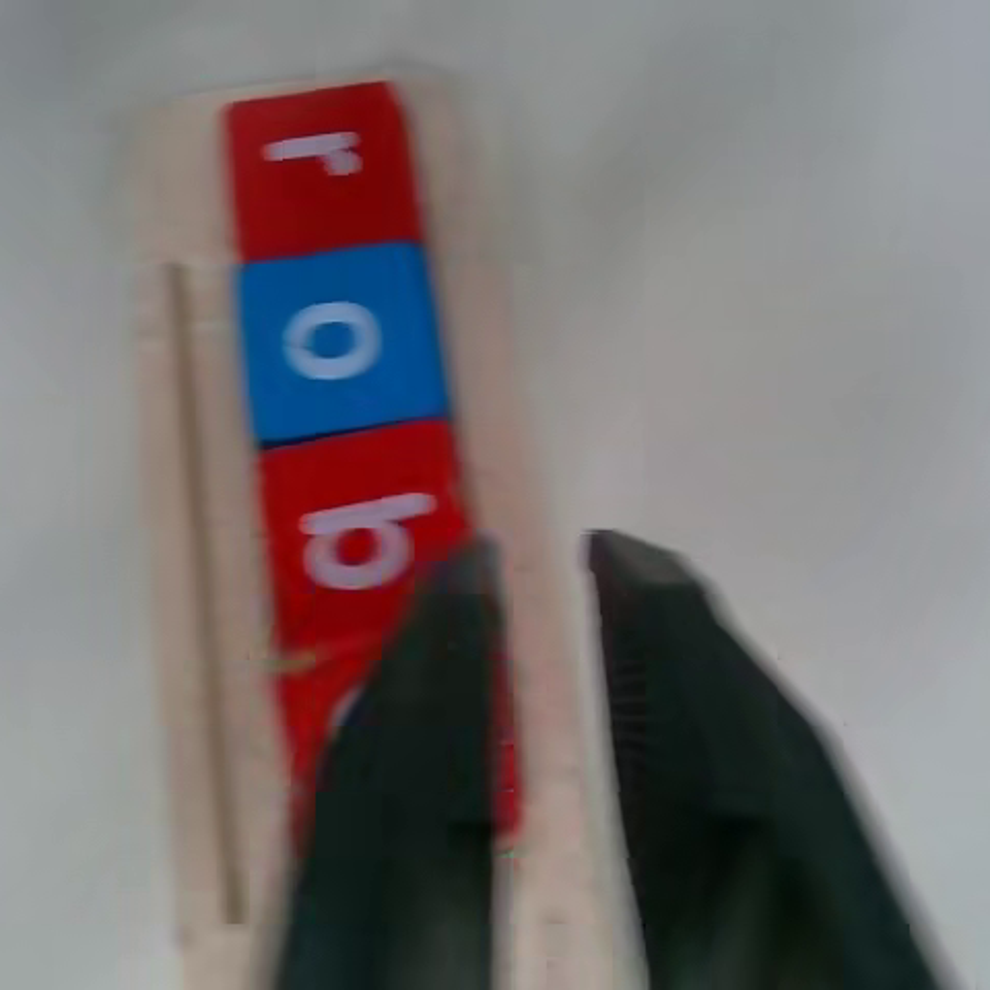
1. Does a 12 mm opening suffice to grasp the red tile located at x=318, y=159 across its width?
No
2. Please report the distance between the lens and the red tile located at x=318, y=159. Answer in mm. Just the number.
133
